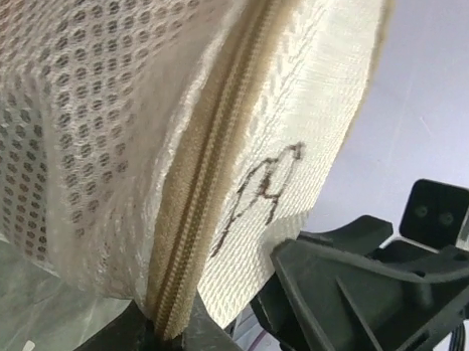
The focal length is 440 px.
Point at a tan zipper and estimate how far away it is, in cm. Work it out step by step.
Location: (196, 187)
Opposite edges: (178, 146), (232, 164)
Size in pixels = √((232 − 178)² + (164 − 146)²) = 57 px
Actual size ≈ 1.2 cm
Depth = focal length × actual size ÷ size in pixels = 440 × 1.2 ÷ 57 = 9.3 cm
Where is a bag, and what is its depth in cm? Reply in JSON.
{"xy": [119, 122], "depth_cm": 10.3}
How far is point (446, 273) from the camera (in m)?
0.214
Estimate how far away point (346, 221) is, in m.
0.619
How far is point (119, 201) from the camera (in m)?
0.105
